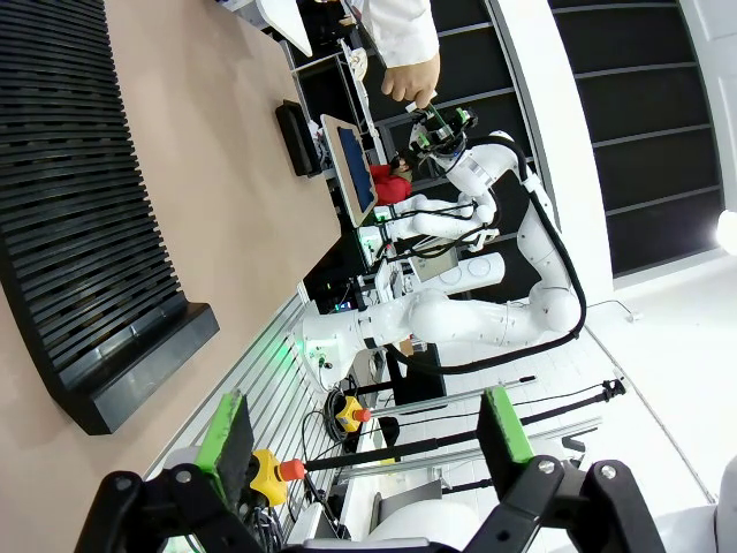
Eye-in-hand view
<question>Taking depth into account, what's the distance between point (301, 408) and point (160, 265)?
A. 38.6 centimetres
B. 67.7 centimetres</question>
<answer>B. 67.7 centimetres</answer>
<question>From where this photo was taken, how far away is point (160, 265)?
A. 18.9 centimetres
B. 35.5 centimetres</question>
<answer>B. 35.5 centimetres</answer>
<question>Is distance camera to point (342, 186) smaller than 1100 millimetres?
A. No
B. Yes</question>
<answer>A. No</answer>
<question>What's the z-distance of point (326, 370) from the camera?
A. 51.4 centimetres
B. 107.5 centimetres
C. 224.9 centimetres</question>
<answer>B. 107.5 centimetres</answer>
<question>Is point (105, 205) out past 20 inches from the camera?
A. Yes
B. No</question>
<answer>B. No</answer>
